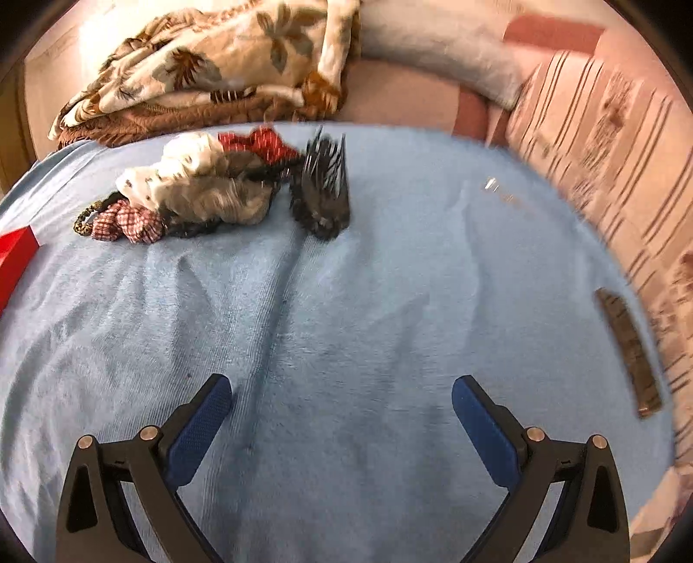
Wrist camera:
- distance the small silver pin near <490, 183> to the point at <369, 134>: 21 centimetres.
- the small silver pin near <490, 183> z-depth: 32 centimetres.
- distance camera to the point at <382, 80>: 39 centimetres.
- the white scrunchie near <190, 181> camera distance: 15 centimetres.
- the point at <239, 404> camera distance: 12 centimetres.
